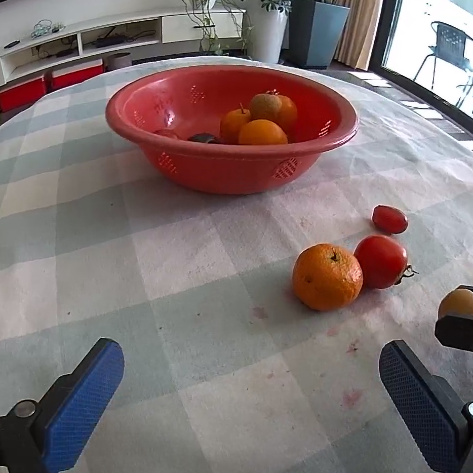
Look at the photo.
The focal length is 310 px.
Question: The red perforated plastic bowl at (188, 101) is the destination. Which way should the fruit at (326, 277) be pushed: left or right?
Answer: left

Question: is a 2 cm opening between the fingers wide enough for the fruit at (326, 277)? Reply YES or NO.
Answer: NO

Question: In the frame, is the small red tomato at (388, 218) to the right or to the left of the red perforated plastic bowl at (188, 101)?
Answer: right

Question: Against the red perforated plastic bowl at (188, 101), is the fruit at (326, 277) nearer to or farther from the camera? Reply closer or farther.
Answer: closer

Question: The red perforated plastic bowl at (188, 101) doesn't move. Which direction in the frame, up or down, does the fruit at (326, 277) have to travel to reach it?
Answer: up

Question: Does the small red tomato at (388, 218) need to move down or up in the image so that it reaches the red perforated plastic bowl at (188, 101)?
Answer: up

